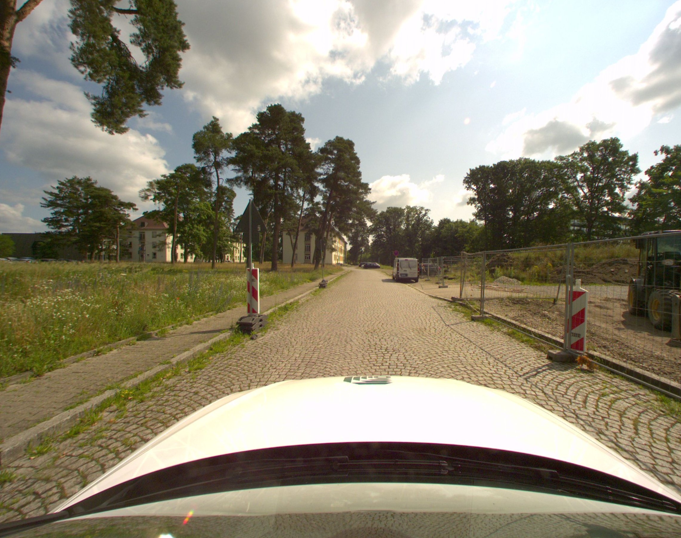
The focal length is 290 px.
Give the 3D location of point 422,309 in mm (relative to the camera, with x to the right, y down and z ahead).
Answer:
(2752, 1341, 9415)

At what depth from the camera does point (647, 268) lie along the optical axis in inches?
290

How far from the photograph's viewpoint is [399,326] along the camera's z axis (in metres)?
6.91

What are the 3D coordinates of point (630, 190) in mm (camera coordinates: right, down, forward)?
(55173, -14651, 50434)

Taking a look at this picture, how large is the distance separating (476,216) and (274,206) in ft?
206

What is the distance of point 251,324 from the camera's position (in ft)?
22.2

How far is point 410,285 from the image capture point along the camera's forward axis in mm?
20336

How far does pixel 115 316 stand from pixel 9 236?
114594 mm

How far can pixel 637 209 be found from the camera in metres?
48.6

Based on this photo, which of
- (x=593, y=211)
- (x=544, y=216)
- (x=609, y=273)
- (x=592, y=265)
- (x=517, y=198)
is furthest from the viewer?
(x=544, y=216)

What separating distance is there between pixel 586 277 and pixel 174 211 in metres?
66.0

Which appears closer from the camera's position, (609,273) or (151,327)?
(151,327)

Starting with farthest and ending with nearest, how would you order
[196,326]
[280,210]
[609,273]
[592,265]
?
[280,210], [592,265], [609,273], [196,326]

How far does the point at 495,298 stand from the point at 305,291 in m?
8.74

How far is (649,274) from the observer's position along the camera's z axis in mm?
7641

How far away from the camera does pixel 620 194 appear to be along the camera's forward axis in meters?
52.1

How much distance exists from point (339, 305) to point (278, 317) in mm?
2708

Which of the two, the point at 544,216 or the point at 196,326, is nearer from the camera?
the point at 196,326

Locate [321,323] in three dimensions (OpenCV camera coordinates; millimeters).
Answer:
(-460, 1376, 7447)

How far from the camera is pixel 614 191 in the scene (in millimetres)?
51209

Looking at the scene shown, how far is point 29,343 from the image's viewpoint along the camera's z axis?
4339 mm

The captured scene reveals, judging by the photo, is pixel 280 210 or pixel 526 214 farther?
pixel 526 214

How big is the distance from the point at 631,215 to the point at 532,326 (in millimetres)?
66975
